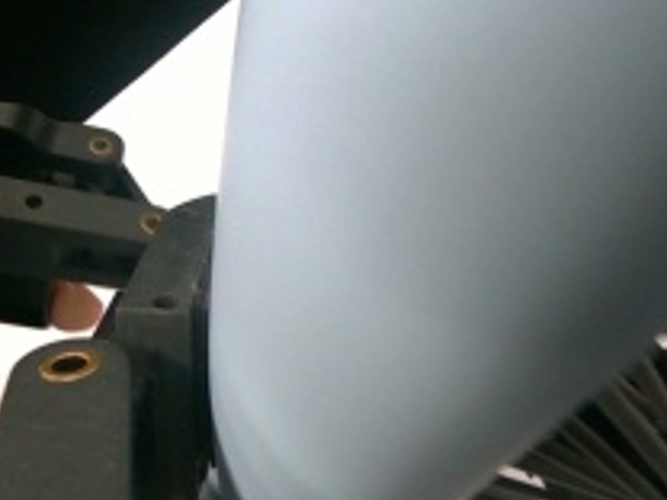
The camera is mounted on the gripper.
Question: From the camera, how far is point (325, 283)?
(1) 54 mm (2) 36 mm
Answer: 1

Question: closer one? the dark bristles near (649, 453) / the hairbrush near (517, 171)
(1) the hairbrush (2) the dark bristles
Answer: 1

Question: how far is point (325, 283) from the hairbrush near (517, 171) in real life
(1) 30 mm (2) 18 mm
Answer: 2

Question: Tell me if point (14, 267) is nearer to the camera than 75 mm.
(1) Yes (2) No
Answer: 2

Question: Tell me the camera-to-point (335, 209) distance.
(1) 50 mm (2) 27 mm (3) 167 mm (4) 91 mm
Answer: 1

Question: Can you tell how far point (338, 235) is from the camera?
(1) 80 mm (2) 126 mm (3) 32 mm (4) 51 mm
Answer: 4

